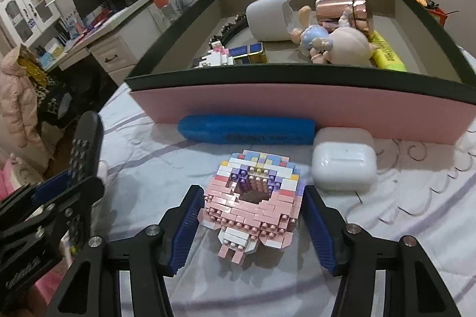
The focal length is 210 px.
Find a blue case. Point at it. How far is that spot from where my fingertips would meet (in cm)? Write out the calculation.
Where the fingertips would meet: pixel (252, 195), depth ≈ 12.9 cm
Blue case: pixel (248, 131), depth ≈ 14.1 cm
Ahead = object depth − fingertip depth = 14.1 − 12.9 = 1.2 cm
Right of the fingertips ≈ -0.3 cm
Down from the fingertips ≈ -4.1 cm
Distance = √(ahead² + right² + down²) = √(1.2² + (-0.3)² + (-4.1)²) = 4.3 cm
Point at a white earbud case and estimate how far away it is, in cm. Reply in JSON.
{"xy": [344, 165], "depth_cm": 11.2}
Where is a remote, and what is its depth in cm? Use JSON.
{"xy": [85, 143], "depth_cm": 12.0}
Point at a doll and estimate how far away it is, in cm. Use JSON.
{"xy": [342, 42], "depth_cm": 14.1}
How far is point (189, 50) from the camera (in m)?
0.232
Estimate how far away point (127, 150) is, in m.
0.183
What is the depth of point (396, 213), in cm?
9.9
